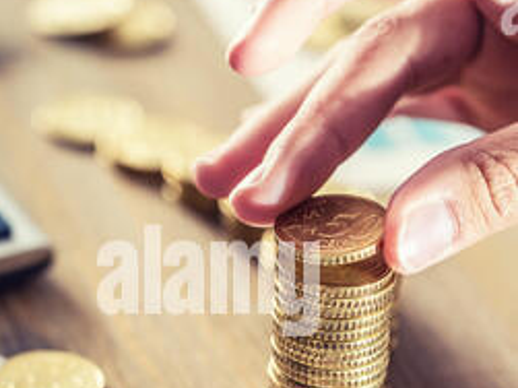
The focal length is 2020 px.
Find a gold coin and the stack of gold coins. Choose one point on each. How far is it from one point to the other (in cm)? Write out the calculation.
Gold coin: at (331, 322), depth: about 39.5 cm
Stack of gold coins: at (329, 335), depth: about 39.6 cm
Gap across the image: about 0.2 cm
Depth gap = 39.6 - 39.5 = 0.1 cm
Total distance = sqrt(gap across the image^2 + depth gap^2) = sqrt(0.2^2 + 0.1^2) = 0.2 cm
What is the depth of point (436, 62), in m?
0.482
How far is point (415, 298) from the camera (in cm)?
48.3
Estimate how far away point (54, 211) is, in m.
0.514
